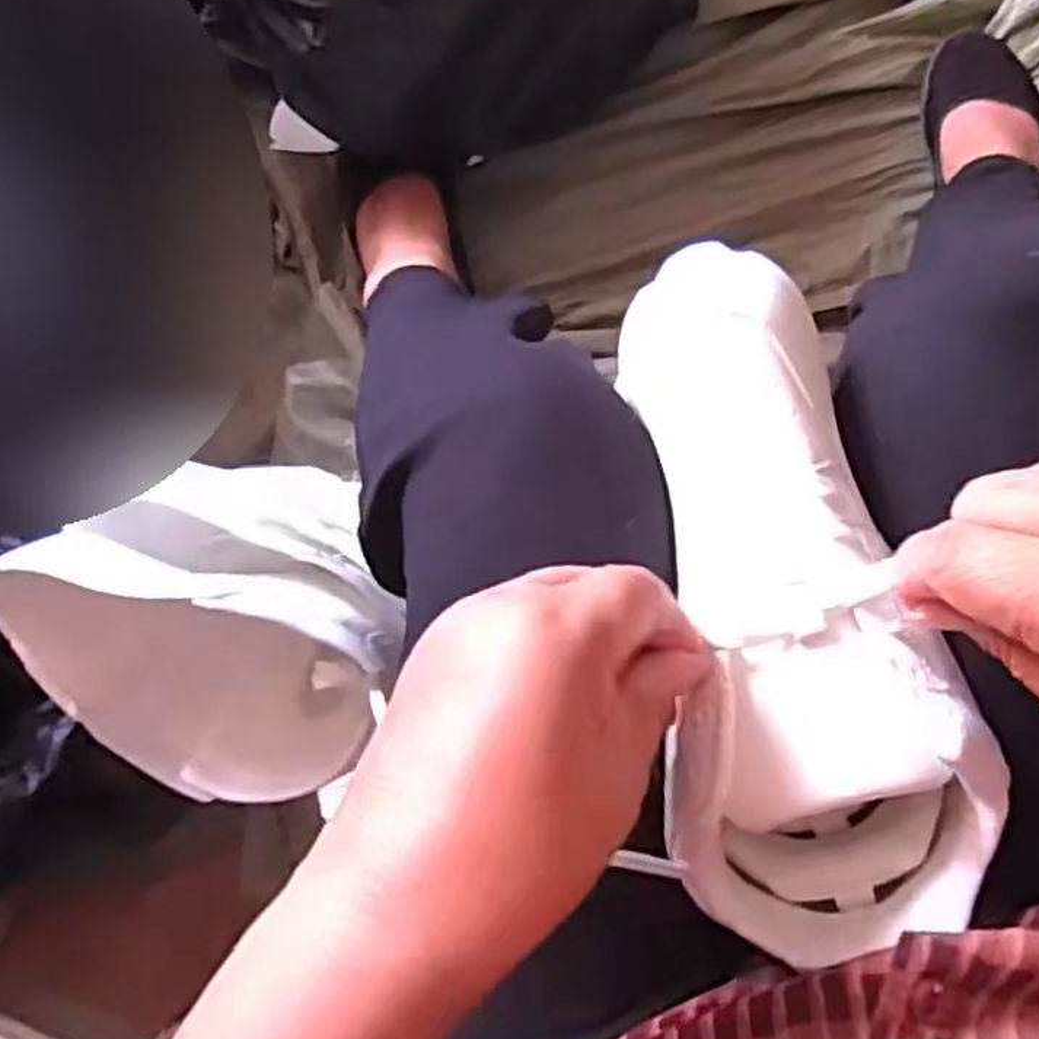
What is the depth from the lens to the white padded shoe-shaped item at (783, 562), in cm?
34.9
